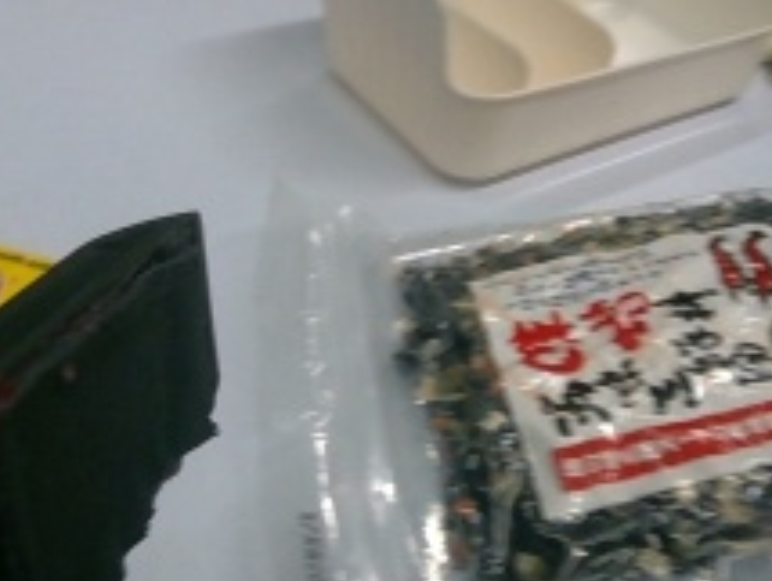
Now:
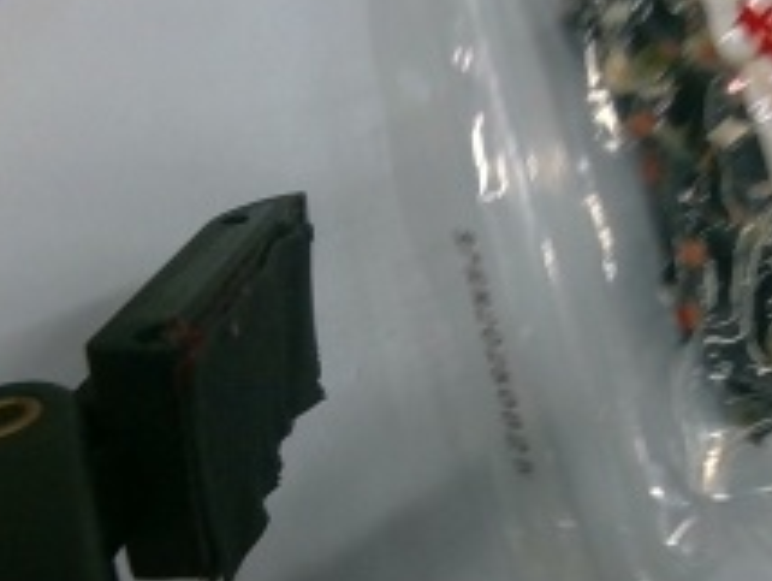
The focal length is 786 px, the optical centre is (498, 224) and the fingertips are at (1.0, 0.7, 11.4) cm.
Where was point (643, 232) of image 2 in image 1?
[439, 495]
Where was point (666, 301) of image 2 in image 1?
[449, 541]
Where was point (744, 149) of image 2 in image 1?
[503, 430]
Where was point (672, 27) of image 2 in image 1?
[463, 351]
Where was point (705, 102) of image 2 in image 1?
[479, 401]
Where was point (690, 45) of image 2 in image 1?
[476, 362]
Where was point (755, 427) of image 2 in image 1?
out of view
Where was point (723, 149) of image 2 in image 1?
[488, 432]
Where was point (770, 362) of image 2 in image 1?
[516, 576]
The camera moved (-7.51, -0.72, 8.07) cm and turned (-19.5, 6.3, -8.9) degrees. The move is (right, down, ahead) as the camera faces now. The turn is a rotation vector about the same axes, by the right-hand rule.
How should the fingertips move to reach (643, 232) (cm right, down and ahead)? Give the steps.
Same point in image 1: (439, 495)
Lens distortion: small
Corrected for the turn = (439, 495) rotated by (19.5, -6.3, 8.9) degrees = (336, 202)
Parallax in x = 336 - 643 = -307 px
Pixels from centre = 336 - 498 = -162 px
Depth = (focal length * move right - pixels from centre * move ahead) / parallax = (786 * (-7.51) - (-162) * 8.07) / (-307) = (-5902.86 - (-1307.34)) / (-307) = -4595.52 / (-307) = 15.0 cm
Right of the camera = (x - centre x) * depth / focal length = (643 - 498) * 15.0 / 786 = 2.8 cm
Down from the camera = (y - centre y) * depth / focal length = (232 - 224) * 15.0 / 786 = 0.2 cm
Offset = (right, down, depth) - fingertips = (2.8, 0.2, 15.0) - (1.0, 0.7, 11.4) = (1.8, -0.5, 3.6) cm
Would closing now pinch that exact spot? no
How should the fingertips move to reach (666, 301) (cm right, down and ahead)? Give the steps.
Same point in image 1: (449, 541)
Lens distortion: small
Corrected for the turn = (449, 541) rotated by (19.5, -6.3, 8.9) degrees = (342, 244)
Parallax in x = 342 - 666 = -324 px
Pixels from centre = 342 - 498 = -156 px
Depth = (focal length * move right - pixels from centre * move ahead) / parallax = (786 * (-7.51) - (-156) * 8.07) / (-324) = (-5902.86 - (-1258.92)) / (-324) = -4643.94 / (-324) = 14.3 cm
Right of the camera = (x - centre x) * depth / focal length = (666 - 498) * 14.3 / 786 = 3.1 cm
Down from the camera = (y - centre y) * depth / focal length = (301 - 224) * 14.3 / 786 = 1.4 cm
Offset = (right, down, depth) - fingertips = (3.1, 1.4, 14.3) - (1.0, 0.7, 11.4) = (2.1, 0.7, 2.9) cm
Would closing now pinch that exact spot? no
